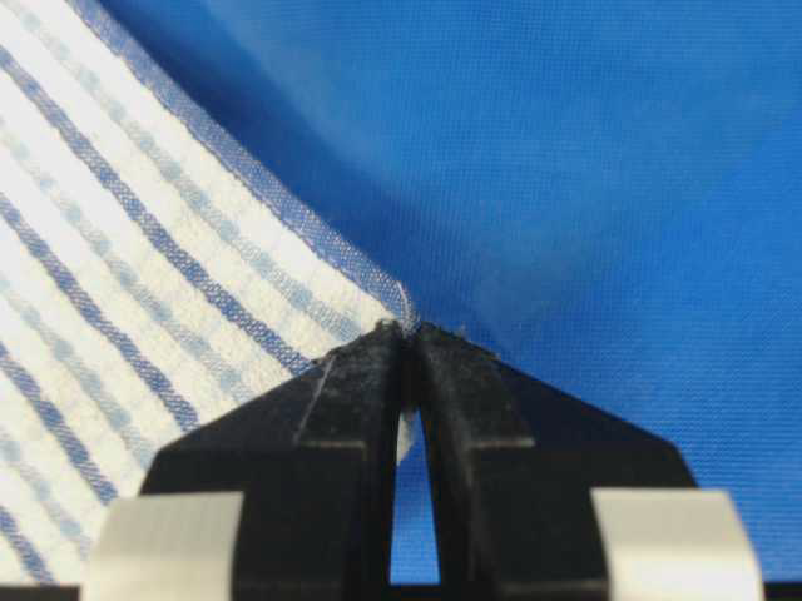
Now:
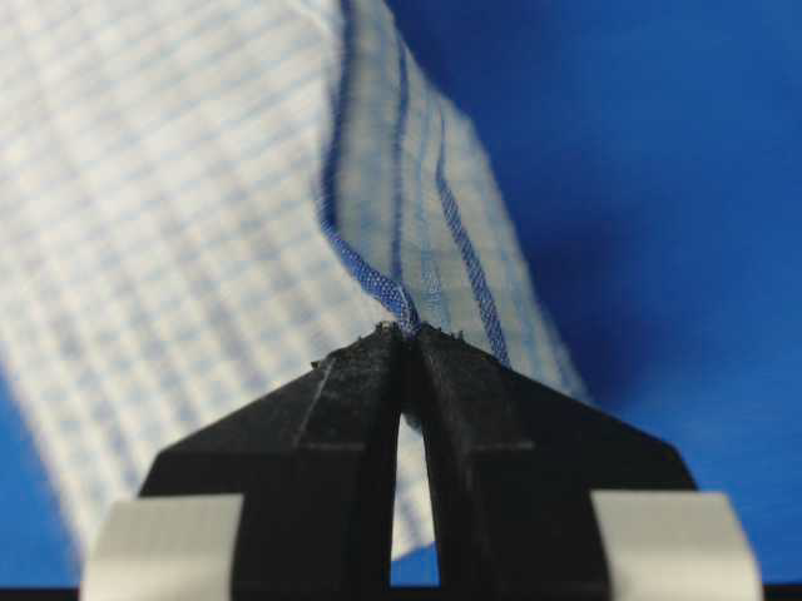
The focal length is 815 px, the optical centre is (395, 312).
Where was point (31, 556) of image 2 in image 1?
out of view
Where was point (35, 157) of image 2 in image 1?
out of view
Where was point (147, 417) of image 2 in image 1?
out of view
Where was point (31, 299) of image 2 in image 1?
out of view
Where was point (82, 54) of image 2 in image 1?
out of view
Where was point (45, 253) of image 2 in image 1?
out of view
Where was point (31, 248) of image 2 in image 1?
out of view
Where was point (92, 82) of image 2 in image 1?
out of view
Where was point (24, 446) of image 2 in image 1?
out of view
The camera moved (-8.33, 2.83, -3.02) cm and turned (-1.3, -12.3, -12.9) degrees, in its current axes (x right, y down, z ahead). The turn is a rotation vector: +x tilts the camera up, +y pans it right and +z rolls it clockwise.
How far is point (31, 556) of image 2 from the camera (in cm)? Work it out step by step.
In image 1: out of view, so can't triangulate
Depth ≈ 27.8 cm
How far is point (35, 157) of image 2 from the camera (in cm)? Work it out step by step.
In image 1: out of view, so can't triangulate
Depth ≈ 29.9 cm
